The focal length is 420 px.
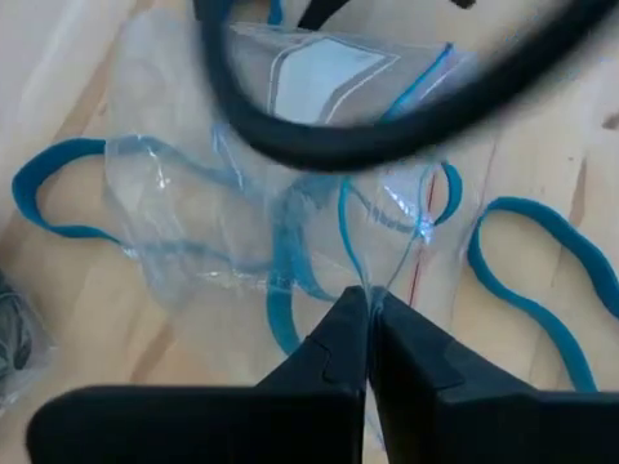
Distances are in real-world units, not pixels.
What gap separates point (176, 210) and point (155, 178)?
23mm

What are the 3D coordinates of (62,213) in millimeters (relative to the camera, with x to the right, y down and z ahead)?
(-136, -10, 230)

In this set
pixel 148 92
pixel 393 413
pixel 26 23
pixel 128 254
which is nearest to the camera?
pixel 393 413

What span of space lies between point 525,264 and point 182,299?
0.17 metres

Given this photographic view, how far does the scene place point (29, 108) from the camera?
24.9 cm

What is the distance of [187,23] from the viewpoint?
0.828 ft

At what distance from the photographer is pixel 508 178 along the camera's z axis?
214 millimetres

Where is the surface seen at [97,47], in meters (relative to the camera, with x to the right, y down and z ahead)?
(-0.130, -0.113, 0.257)

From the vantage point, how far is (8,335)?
0.18 m

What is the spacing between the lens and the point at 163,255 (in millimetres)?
218

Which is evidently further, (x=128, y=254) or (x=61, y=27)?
(x=61, y=27)

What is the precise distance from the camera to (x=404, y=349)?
2.74 inches

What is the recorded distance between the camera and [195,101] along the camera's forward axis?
0.24 meters

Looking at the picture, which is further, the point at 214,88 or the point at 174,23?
the point at 174,23

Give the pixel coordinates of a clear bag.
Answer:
(248, 219)

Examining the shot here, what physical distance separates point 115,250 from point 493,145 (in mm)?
208

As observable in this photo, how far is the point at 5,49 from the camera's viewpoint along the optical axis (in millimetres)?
262
